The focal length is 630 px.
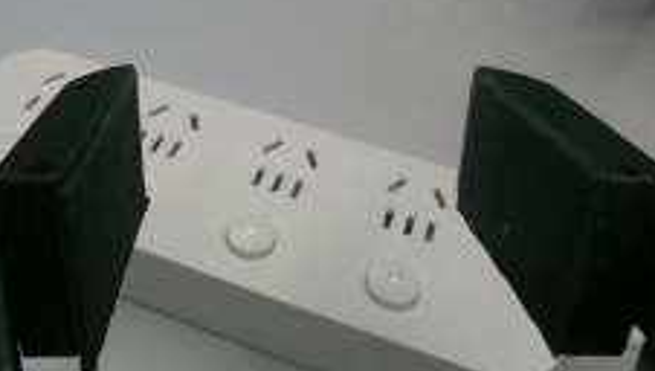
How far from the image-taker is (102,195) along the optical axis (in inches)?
3.36

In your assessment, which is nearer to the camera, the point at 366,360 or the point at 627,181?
the point at 627,181

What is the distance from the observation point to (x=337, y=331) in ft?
0.57

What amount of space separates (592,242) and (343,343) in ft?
0.34

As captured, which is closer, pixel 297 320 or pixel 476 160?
pixel 476 160

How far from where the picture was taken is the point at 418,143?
26.2cm

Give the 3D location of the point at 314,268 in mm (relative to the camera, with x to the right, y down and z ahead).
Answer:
(-4, 23, 180)

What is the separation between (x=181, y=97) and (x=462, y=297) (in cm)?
11.5

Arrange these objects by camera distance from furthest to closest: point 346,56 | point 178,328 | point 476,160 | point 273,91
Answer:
point 346,56, point 273,91, point 178,328, point 476,160

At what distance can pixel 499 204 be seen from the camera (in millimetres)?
102

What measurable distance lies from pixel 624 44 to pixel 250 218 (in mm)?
233

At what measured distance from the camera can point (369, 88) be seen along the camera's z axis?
282 mm

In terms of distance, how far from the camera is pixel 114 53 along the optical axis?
10.97 inches

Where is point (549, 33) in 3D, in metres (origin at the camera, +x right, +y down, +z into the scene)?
(0.111, -0.077, 0.325)

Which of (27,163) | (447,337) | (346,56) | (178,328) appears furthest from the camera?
(346,56)

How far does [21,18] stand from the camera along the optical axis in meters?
0.29

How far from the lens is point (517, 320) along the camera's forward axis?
0.18 m

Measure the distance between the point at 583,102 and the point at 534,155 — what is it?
0.721ft

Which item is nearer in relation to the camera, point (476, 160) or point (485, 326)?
point (476, 160)

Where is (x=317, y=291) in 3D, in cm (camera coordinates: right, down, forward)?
(-0.3, 2.9, 17.5)

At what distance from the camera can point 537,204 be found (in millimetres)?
92

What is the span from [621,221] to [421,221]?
115mm
